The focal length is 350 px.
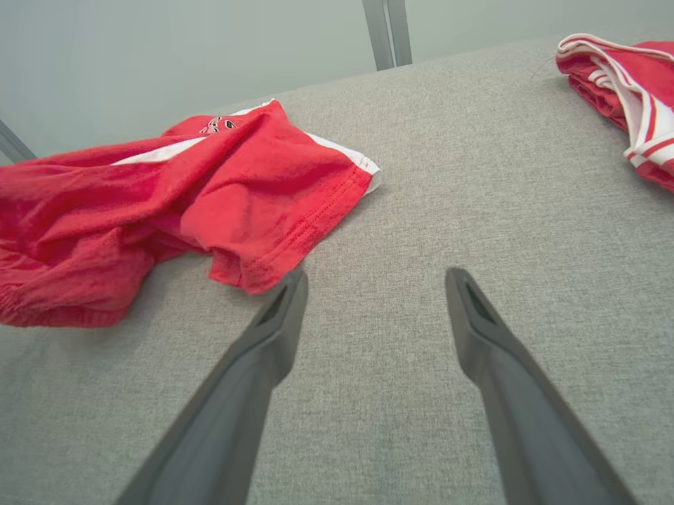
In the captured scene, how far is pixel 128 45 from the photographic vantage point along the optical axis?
0.752 meters

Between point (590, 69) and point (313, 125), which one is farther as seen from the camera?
point (313, 125)

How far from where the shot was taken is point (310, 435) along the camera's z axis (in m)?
0.176

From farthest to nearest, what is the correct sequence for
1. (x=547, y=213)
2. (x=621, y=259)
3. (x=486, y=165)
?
(x=486, y=165), (x=547, y=213), (x=621, y=259)

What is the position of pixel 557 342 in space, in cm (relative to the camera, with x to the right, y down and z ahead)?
(10.7, 4.4, 16.1)

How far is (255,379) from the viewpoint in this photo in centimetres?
7.4

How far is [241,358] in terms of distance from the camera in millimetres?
76

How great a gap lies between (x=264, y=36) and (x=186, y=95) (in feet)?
0.794

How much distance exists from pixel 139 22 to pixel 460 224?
829mm

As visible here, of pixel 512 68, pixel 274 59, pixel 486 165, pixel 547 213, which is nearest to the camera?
pixel 547 213

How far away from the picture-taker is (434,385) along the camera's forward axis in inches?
6.64

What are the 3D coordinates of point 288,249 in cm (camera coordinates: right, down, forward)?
(-3.0, -0.2, 22.3)

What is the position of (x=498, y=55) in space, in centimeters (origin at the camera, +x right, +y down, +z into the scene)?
(17.8, -21.9, 36.8)

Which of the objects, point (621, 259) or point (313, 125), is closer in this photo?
point (621, 259)

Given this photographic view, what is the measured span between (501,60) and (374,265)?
0.977 feet

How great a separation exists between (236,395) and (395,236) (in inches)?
6.72

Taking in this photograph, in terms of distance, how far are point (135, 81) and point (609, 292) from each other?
0.970 meters

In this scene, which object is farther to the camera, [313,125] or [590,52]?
[313,125]

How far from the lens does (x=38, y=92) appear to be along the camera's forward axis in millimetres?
855

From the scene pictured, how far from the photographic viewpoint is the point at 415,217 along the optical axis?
0.752ft

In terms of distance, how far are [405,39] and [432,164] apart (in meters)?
0.559

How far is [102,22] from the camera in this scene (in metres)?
0.722

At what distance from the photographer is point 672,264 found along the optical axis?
16.2cm
